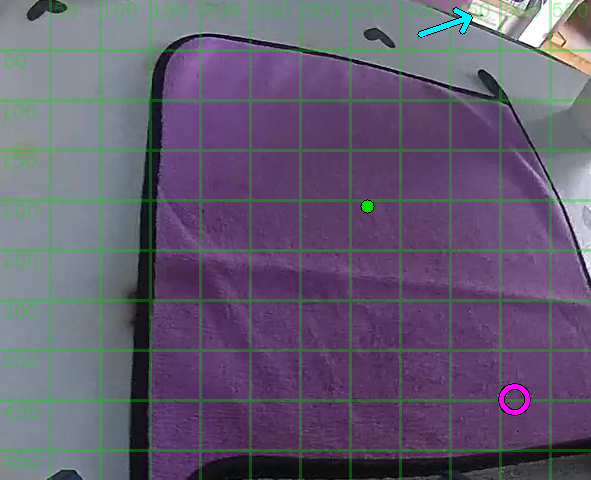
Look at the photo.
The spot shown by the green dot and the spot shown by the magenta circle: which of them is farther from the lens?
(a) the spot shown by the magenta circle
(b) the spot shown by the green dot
b
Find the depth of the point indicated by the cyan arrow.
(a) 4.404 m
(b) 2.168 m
b
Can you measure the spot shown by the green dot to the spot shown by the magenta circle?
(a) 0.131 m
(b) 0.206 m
a
